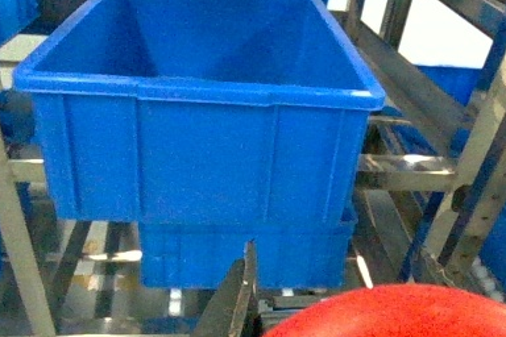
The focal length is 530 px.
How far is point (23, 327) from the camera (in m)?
0.93
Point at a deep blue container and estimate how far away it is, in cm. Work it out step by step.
Pixel: (193, 104)
Edge pixels: (33, 96), (370, 111)
Size in pixels = √((370 − 33)² + (111 − 96)²) = 337 px
Actual size ≈ 32.4 cm
Distance from the camera = focal length × actual size ÷ size in pixels = 530 × 32.4 ÷ 337 = 51.0 cm
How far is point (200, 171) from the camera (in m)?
0.55
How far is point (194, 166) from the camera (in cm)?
54.7
